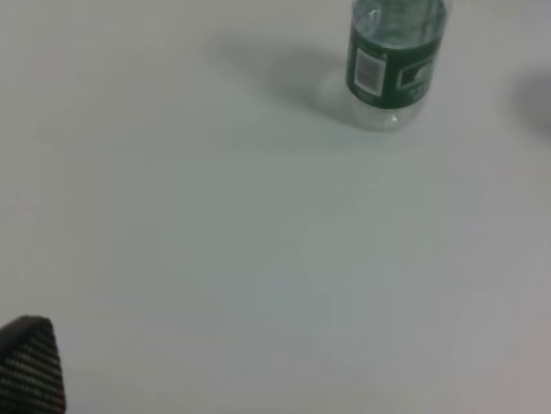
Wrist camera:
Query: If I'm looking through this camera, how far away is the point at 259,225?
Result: 0.394 meters
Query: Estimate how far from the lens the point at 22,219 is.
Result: 0.396 meters
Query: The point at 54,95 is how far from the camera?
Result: 0.459 meters
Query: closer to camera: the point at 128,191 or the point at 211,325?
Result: the point at 211,325
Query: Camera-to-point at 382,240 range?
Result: 0.387 meters
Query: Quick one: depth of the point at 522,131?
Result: 0.439 meters
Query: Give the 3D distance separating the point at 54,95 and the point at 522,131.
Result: 0.324 meters
